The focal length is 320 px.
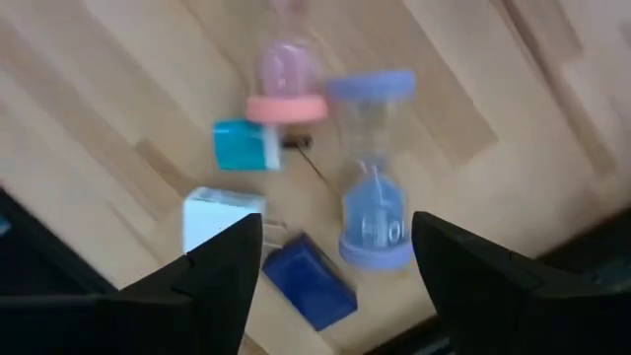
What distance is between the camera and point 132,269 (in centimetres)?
24.1

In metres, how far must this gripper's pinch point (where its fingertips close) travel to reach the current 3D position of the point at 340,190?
0.10

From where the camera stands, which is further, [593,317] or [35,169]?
[35,169]

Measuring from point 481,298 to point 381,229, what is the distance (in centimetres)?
9.6

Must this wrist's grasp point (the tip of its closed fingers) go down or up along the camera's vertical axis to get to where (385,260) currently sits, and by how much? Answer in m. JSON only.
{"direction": "down", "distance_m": 0.027}

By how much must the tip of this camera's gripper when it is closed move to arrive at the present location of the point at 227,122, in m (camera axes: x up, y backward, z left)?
(0.046, -0.062, 0.057)

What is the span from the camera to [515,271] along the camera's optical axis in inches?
2.56

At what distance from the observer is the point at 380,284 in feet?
0.73

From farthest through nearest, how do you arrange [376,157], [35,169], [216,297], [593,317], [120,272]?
[120,272] > [35,169] > [376,157] > [216,297] > [593,317]

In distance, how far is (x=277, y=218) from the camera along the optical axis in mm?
215

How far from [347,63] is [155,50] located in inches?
4.44

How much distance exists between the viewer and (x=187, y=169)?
0.689 feet

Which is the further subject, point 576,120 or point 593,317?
point 576,120

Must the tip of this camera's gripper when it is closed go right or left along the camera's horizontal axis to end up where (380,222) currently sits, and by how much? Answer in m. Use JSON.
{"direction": "right", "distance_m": 0.024}

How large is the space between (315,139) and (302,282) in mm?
94

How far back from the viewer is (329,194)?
0.21 metres

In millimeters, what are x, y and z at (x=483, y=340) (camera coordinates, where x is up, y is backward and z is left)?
(-37, -72, -38)

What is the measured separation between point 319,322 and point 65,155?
20.7 centimetres

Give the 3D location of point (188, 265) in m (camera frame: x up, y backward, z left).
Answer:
(-0.019, -0.069, 0.027)

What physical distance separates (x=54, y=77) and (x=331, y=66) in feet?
0.57

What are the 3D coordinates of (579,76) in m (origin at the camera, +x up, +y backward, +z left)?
(0.052, -0.170, -0.142)

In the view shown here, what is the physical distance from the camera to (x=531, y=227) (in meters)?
0.20

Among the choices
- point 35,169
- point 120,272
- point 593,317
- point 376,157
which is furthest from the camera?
point 120,272

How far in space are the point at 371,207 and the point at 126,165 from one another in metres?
0.16

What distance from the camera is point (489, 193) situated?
0.639 feet

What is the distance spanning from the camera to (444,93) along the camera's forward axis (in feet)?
0.59

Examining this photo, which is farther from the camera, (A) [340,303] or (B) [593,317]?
(A) [340,303]
